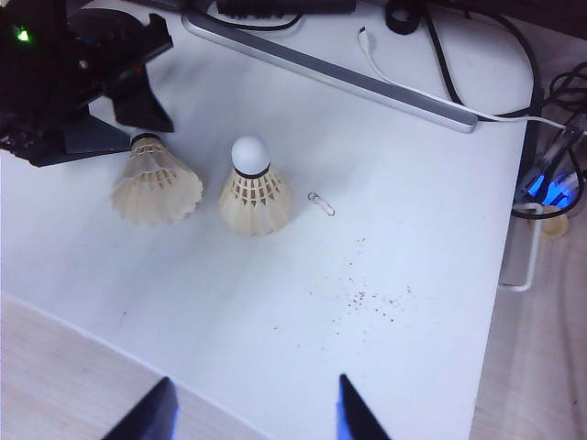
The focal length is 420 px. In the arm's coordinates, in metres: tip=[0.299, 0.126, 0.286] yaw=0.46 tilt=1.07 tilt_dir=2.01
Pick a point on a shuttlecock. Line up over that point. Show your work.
Shuttlecock: pixel (158, 190)
Where the gripper would land: (272, 432)
Gap right in the picture: about -0.101 m
Gap up in the picture: about 0.170 m
Picture right, in the arm's axes = (cos(yaw), sin(yaw)) = (cos(0.46), sin(0.46)) = (0.896, 0.444)
Picture up, in the arm's axes = (-sin(yaw), cos(yaw)) = (-0.444, 0.896)
Move = gap right * picture right + gap up * picture up = -0.101 * (0.896, 0.444) + 0.170 * (-0.444, 0.896) = (-0.166, 0.107) m
New position = tip + move = (0.299, 0.126) + (-0.166, 0.107) = (0.133, 0.233) m
Length of the move = sqrt((-0.166)^2 + 0.107^2) = 0.197 m
Lined up before the move (within 0.02 m)? 0.197 >= 0.02, so no
